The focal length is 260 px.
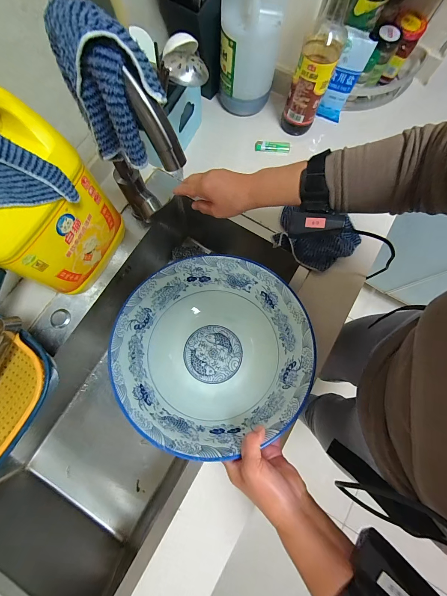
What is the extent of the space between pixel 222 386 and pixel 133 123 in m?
0.382

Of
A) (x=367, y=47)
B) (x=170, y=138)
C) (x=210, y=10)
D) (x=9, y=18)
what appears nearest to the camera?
(x=170, y=138)

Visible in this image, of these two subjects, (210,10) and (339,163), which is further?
(210,10)

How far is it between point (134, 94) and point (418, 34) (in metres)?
0.729

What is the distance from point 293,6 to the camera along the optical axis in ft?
1.491

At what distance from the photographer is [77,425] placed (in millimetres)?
721

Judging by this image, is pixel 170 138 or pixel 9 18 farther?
pixel 9 18

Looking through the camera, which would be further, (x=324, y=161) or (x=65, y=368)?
(x=65, y=368)

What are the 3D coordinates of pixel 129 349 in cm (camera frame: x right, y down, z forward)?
(-15.0, 8.1, 41.1)

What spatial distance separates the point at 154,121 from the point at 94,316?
56.4 centimetres

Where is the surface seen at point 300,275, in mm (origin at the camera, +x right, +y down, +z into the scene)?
(157, -47, 536)

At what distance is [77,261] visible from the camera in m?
0.424

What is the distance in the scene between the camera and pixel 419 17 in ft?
1.845

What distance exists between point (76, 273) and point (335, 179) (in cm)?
41.2

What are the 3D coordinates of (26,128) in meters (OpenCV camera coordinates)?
(-0.227, -0.195, 0.287)

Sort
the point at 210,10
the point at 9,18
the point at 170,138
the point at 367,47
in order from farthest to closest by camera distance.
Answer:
1. the point at 367,47
2. the point at 210,10
3. the point at 9,18
4. the point at 170,138

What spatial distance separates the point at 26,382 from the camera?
1.523 feet

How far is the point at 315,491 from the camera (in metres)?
1.090

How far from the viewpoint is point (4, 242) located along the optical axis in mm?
306

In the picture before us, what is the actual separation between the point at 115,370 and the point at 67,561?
1.453ft

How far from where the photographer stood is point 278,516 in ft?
0.944

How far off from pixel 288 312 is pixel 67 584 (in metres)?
0.615

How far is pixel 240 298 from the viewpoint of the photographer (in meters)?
0.481
